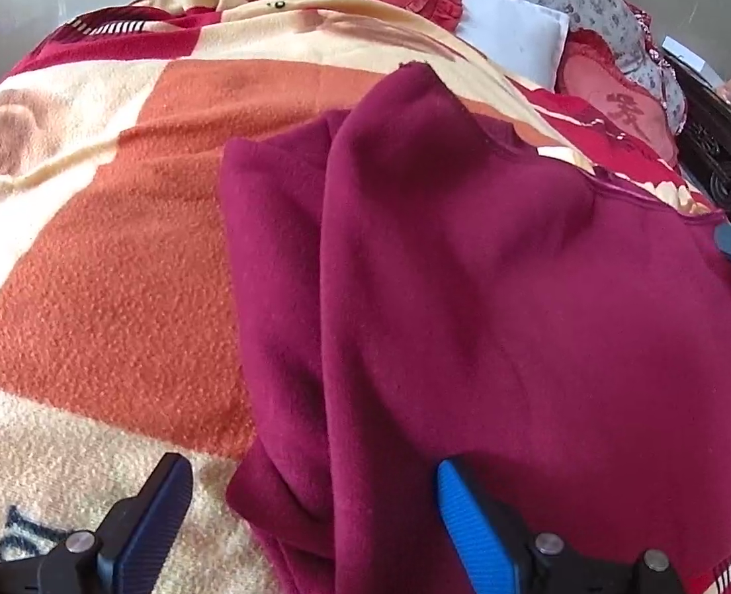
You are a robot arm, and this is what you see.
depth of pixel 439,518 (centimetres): 10.6
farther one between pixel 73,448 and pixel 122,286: pixel 122,286
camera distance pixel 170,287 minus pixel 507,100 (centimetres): -15.3
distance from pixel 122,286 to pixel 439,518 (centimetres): 13.3
